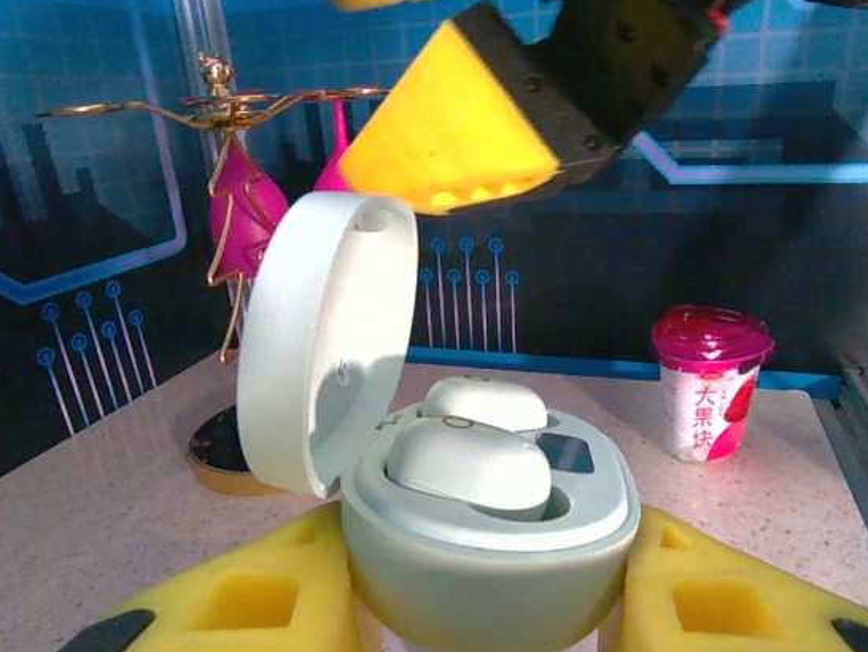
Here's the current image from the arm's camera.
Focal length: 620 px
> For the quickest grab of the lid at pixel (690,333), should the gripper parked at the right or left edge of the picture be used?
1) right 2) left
1) right
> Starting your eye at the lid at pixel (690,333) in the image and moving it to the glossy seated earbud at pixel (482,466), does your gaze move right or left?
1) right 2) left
2) left
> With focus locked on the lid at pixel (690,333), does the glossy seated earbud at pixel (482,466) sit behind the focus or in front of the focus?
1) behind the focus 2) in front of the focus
2) in front of the focus
